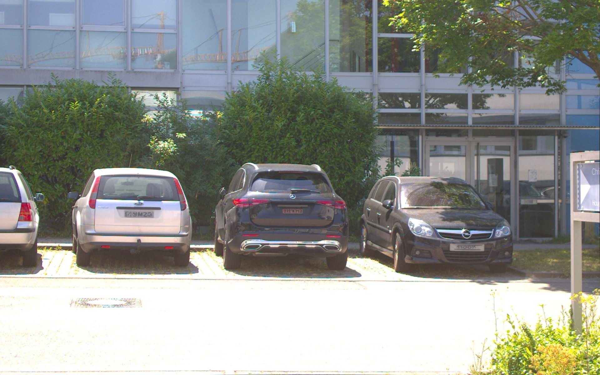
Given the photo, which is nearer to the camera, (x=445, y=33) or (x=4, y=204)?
(x=4, y=204)

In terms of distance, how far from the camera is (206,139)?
21991mm

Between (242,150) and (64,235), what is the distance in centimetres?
399

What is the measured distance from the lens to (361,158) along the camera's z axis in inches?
885

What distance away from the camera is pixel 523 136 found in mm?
26692

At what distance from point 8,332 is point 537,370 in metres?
5.09

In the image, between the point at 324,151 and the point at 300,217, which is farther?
the point at 324,151

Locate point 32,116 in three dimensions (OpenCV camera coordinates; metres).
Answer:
(-5.31, -1.34, 21.41)

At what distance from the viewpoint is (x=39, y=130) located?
2104 cm

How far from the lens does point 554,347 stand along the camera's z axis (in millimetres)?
7527

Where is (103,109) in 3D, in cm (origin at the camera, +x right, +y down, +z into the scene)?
(-385, -146, 2125)

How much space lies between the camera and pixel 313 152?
71.3 feet

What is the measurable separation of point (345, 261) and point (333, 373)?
7959 mm

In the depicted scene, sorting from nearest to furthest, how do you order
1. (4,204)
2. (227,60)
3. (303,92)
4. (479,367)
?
(479,367) → (4,204) → (303,92) → (227,60)

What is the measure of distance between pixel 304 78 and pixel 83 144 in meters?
4.85

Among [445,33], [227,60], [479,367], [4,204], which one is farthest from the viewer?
[227,60]

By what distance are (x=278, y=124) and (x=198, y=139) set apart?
167cm

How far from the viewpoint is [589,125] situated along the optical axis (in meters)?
27.0

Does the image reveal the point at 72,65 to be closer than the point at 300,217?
No

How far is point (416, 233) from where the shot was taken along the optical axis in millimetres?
15775

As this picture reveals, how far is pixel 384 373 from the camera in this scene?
8543mm

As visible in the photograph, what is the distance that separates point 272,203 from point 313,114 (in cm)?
640

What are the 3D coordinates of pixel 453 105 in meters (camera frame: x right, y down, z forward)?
(4.19, -2.09, 28.83)
